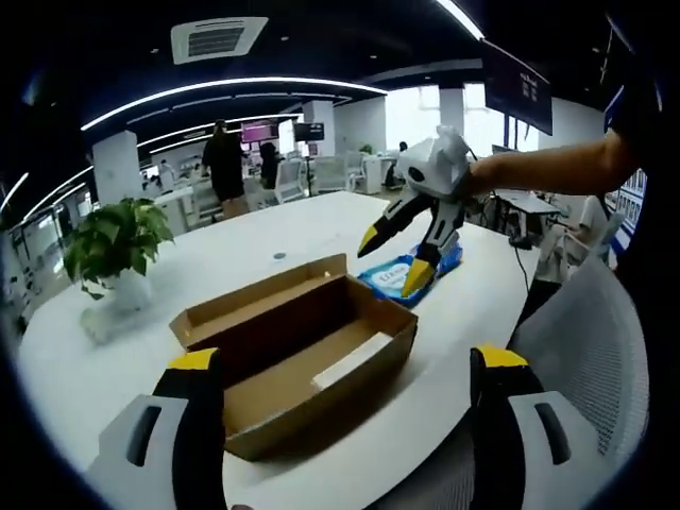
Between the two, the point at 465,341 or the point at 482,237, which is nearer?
the point at 465,341

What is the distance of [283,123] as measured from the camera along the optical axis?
5979 mm

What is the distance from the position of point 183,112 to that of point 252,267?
5830mm

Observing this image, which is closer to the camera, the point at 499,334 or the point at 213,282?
the point at 499,334

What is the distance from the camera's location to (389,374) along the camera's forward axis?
293 mm

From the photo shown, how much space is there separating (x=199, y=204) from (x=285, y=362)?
310.0 centimetres

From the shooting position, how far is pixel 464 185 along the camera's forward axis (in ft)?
0.795

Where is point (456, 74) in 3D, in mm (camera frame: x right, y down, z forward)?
(2364, -3885, 3307)

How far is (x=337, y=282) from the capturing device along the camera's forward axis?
1.231ft

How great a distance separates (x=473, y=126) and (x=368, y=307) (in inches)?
206.07

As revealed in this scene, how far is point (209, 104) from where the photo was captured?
3.804 meters

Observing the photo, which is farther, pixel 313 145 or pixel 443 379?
pixel 313 145

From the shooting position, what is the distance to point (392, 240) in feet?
2.339

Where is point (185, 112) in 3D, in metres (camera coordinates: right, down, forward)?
(-3.950, -3.425, 3.556)

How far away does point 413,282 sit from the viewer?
0.785 ft

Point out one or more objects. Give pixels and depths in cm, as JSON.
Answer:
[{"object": "box", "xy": [298, 356], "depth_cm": 32.8}, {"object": "white tabletop", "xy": [256, 250], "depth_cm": 69.4}, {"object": "soft blue pack", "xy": [389, 277], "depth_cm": 46.6}]

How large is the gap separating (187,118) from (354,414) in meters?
6.712

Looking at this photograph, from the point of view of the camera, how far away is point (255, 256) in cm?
65.4
